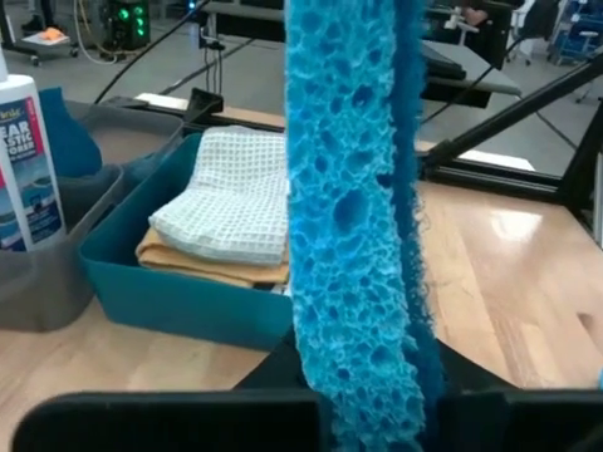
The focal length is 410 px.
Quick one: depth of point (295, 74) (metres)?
0.065 m

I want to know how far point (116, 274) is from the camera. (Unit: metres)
0.279 m

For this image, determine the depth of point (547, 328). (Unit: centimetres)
37.7 cm

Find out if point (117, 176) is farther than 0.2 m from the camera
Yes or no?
Yes

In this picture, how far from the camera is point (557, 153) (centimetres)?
318.4 cm

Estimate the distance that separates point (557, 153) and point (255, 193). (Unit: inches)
138.7 in

